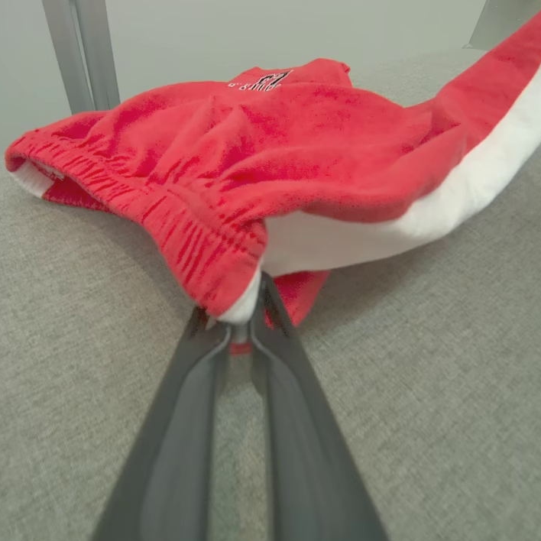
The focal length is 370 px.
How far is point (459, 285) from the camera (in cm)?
17.2
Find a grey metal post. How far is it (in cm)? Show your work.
Pixel: (82, 54)
Endpoints: (56, 58), (111, 49)
Size in the image = √((111 − 56)² + (58 − 49)²) = 56 px
Real size ≈ 7.5 cm
Distance = focal length × real size ÷ size in the image = 370 × 7.5 ÷ 56 = 49.6 cm
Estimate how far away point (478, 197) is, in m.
0.142
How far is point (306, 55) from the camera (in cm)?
70.8
